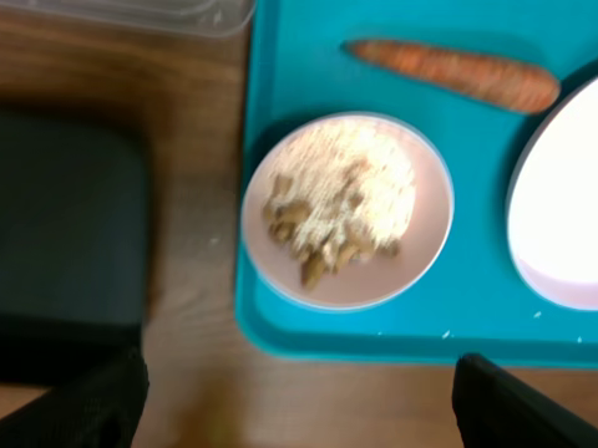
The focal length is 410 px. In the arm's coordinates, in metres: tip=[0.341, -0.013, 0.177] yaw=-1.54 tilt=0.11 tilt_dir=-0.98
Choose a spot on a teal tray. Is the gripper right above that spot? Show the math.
Teal tray: pixel (470, 303)
Spot straight below the gripper: (276, 177)
Error right in the image ~ 0.152 m
Error up in the image ~ -0.111 m
Image right, in the arm's axes = (cos(yaw), sin(yaw)) = (cos(-1.54), sin(-1.54)) = (0.031, -1.000)
Image up, in the arm's axes = (-sin(yaw), cos(yaw)) = (1.000, 0.031)
Move = error right * image right + error up * image up = 0.152 * (0.031, -1.000) + (-0.111) * (1.000, 0.031) = (-0.106, -0.155) m
Target = tip + move = (0.341, -0.013) + (-0.106, -0.155) = (0.235, -0.168) m
Distance to move = sqrt((-0.106)**2 + (-0.155)**2) = 0.188 m
Lined up (within 0.02 m)? 0.188 >= 0.02, so no
